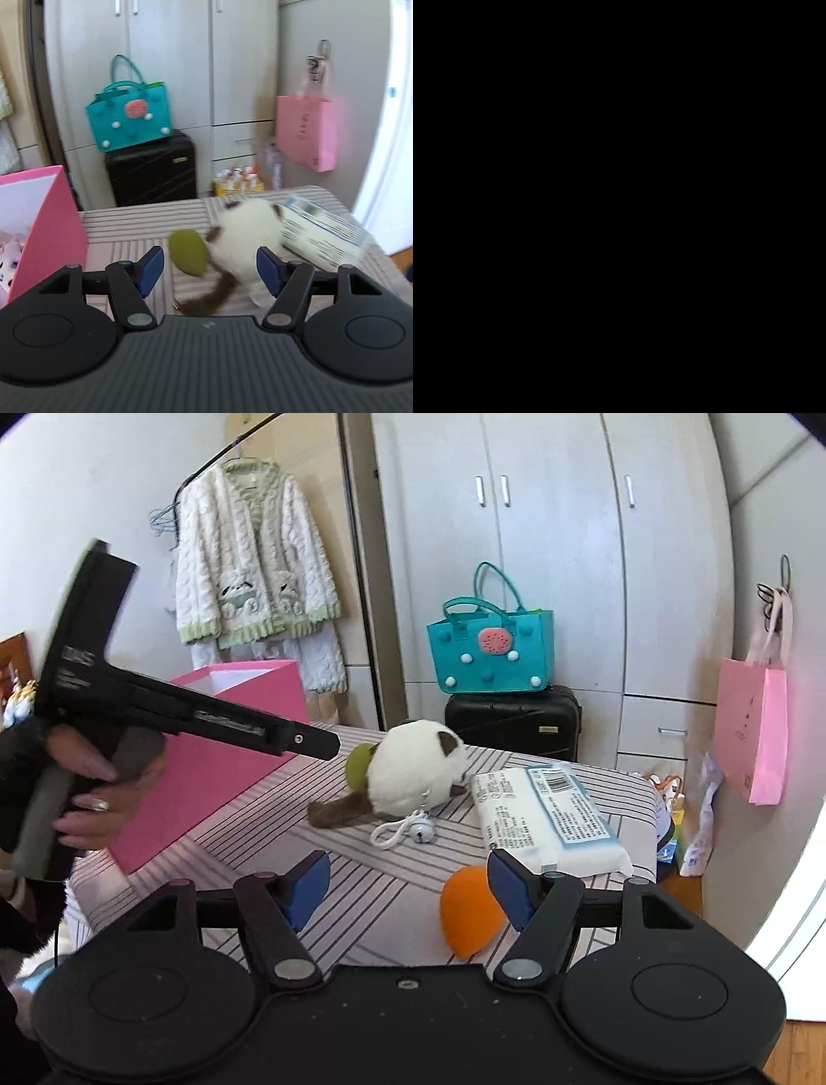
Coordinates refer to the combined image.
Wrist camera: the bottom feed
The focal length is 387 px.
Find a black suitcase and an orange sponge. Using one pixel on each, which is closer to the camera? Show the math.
Black suitcase: at (513, 722), depth ≈ 94.1 cm
Orange sponge: at (470, 909), depth ≈ 19.3 cm
Depths: 19.3 < 94.1
Closer to the camera: orange sponge
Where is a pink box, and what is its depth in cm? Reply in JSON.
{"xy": [206, 769], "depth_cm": 34.3}
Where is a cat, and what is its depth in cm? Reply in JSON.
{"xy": [413, 769], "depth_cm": 29.3}
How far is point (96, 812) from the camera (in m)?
0.16
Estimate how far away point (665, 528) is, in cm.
70.5
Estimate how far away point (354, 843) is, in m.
0.30
